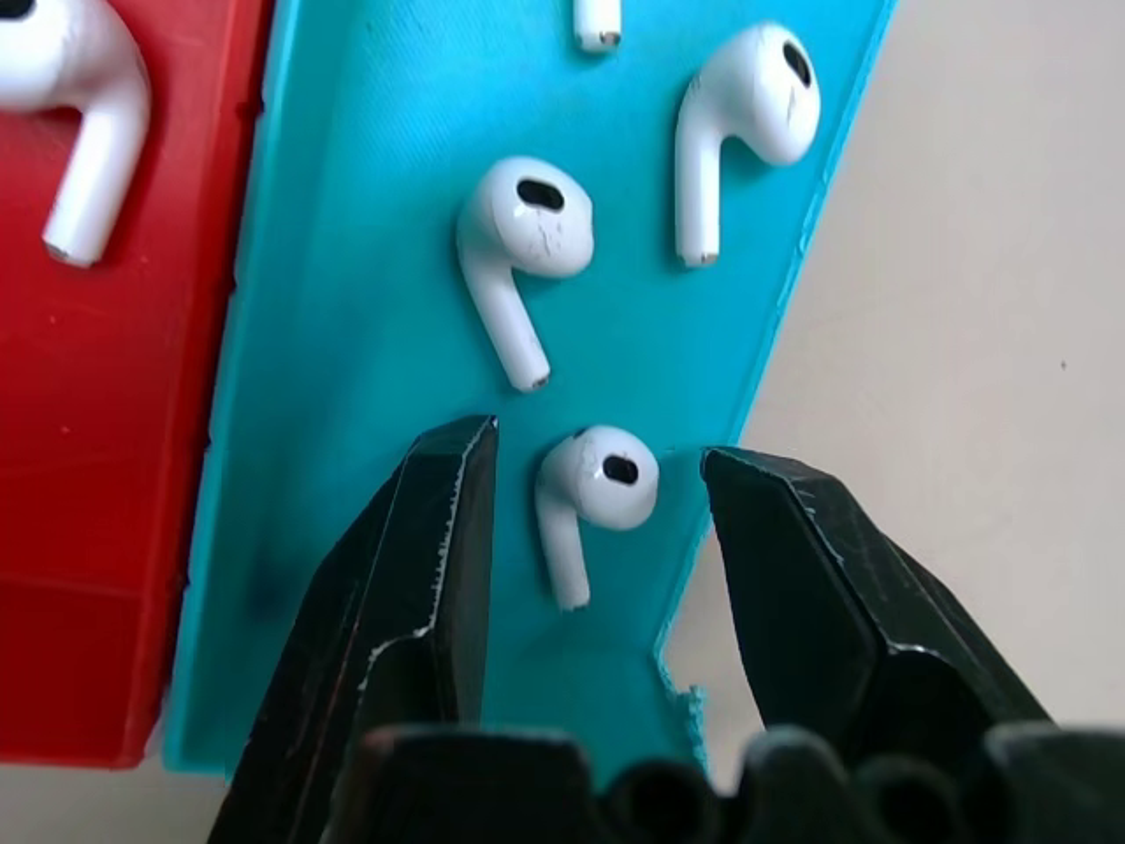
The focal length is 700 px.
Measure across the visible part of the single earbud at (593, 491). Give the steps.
Real size ≈ 2.4 cm
Edges: (544, 560), (634, 434)
Size in pixels = sqrt((634 - 544)^2 + (560 - 434)^2) = 155 px
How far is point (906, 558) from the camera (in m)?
0.070
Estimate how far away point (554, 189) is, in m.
0.086
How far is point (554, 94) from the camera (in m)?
0.092
